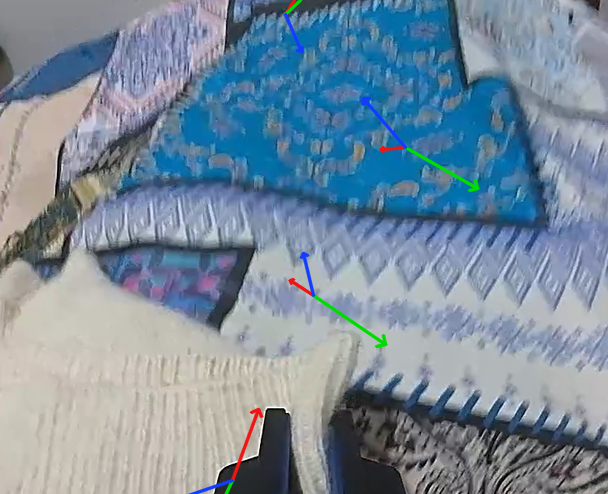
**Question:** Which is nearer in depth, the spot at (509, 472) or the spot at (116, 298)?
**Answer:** the spot at (509, 472)

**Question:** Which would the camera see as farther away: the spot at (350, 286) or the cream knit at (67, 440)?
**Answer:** the spot at (350, 286)

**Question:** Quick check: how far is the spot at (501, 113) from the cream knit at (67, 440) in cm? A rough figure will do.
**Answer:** 28 centimetres

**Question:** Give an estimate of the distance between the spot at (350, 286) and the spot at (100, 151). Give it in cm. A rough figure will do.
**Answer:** 30 centimetres

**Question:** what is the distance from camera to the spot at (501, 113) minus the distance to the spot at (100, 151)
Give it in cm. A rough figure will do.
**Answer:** -13 centimetres

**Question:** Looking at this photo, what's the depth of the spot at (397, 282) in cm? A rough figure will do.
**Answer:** 21 centimetres

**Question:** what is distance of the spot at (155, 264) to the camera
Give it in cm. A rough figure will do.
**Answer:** 22 centimetres

